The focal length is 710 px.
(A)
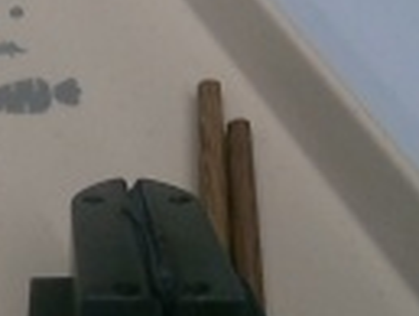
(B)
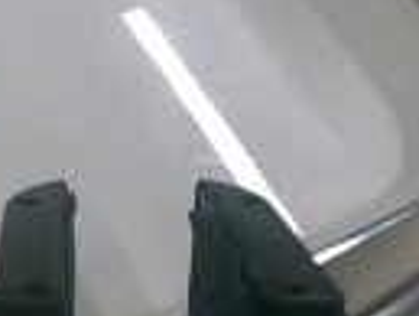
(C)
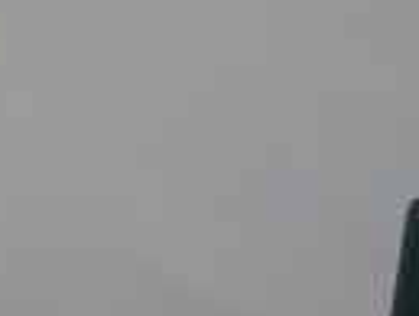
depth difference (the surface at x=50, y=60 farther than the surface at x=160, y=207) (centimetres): 3
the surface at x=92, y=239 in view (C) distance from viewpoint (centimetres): 18
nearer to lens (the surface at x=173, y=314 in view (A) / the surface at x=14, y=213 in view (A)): surface at x=173, y=314 in view (A)
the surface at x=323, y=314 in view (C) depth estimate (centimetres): 18
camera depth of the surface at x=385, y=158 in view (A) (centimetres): 13
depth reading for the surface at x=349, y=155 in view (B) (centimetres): 16
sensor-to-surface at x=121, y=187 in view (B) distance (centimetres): 15
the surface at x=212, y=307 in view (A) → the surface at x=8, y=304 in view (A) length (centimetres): 5
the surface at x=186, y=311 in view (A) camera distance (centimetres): 8
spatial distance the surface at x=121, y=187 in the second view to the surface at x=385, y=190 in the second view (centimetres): 5
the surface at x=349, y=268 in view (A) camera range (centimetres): 13
